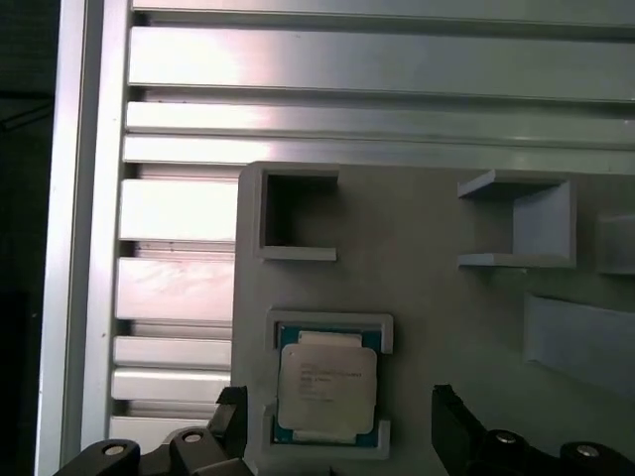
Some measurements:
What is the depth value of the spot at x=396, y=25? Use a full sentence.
Looking through the camera, the spot at x=396, y=25 is about 20.4 centimetres away.

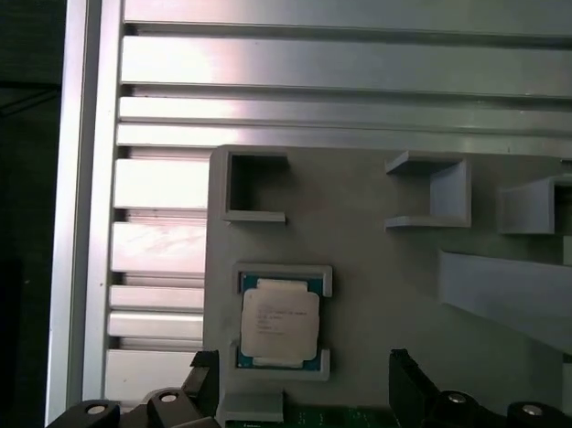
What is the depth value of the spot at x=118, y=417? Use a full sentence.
Looking through the camera, the spot at x=118, y=417 is about 9.6 centimetres away.

